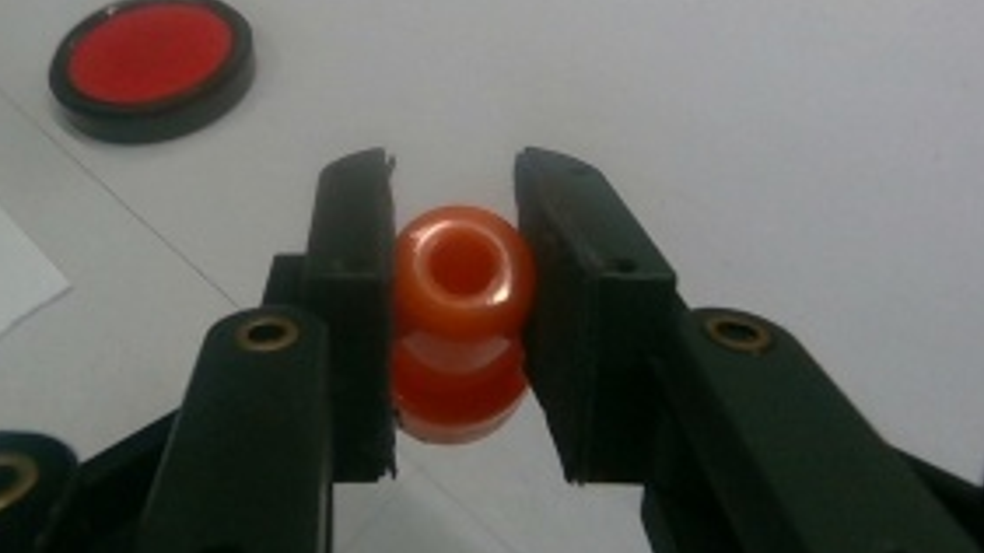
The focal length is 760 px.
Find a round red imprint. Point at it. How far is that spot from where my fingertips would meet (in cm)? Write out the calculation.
Where the fingertips would meet: at (447, 229), depth: about 11.2 cm
Round red imprint: at (155, 50), depth: about 25.8 cm
Ahead = object depth - fingertip depth = 25.8 - 11.2 = 14.6 cm
Right of the fingertips: about -8.7 cm
Down from the fingertips: about -5.0 cm
Total distance = sqrt(ahead^2 + right^2 + down^2) = sqrt(14.6^2 + (-8.7)^2 + (-5.0)^2) = 17.7 cm
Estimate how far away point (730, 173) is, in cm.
22.0
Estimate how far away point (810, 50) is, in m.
0.256
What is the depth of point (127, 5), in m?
0.278
